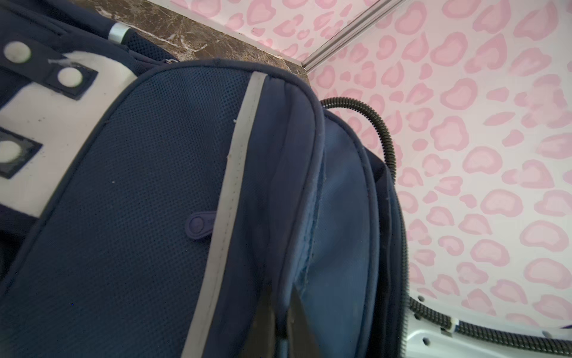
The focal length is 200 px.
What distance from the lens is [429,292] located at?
640mm

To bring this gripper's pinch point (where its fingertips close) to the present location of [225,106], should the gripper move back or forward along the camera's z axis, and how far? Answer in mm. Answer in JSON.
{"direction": "forward", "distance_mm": 30}

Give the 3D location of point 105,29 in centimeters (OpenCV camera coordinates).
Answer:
(-15.3, -12.3, 17.7)

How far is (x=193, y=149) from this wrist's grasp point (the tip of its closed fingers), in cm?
8.9

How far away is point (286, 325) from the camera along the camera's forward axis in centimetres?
7.3

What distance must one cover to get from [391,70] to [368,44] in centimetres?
10.8

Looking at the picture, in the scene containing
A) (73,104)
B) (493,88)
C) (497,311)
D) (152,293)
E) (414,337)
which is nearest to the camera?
(152,293)

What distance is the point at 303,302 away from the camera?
88 mm

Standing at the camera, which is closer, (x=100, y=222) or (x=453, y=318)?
(x=100, y=222)

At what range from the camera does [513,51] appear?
45.2cm

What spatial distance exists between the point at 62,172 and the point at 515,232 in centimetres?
83.2

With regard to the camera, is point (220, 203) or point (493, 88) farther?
point (493, 88)

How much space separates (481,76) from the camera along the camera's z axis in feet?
1.60

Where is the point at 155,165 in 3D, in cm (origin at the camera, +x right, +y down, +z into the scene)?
(-7.4, -0.7, 12.0)

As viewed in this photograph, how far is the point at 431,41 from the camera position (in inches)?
20.92

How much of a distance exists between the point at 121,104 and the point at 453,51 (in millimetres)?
717

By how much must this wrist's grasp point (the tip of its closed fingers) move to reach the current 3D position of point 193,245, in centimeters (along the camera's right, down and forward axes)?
(-4.5, -1.7, 1.3)

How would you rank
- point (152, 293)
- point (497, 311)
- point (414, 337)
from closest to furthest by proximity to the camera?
1. point (152, 293)
2. point (414, 337)
3. point (497, 311)

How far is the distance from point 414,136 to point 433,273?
406 mm

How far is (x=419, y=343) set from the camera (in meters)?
0.18

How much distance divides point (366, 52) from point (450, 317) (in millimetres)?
669

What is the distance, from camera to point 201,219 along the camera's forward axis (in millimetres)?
109

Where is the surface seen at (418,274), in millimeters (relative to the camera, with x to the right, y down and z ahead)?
(457, 294, 653)

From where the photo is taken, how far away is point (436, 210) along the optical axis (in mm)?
593

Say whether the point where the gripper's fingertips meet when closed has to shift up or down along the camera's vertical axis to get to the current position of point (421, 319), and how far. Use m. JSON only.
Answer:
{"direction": "down", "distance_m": 0.076}

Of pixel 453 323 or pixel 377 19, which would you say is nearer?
pixel 453 323

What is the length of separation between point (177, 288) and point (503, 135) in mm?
725
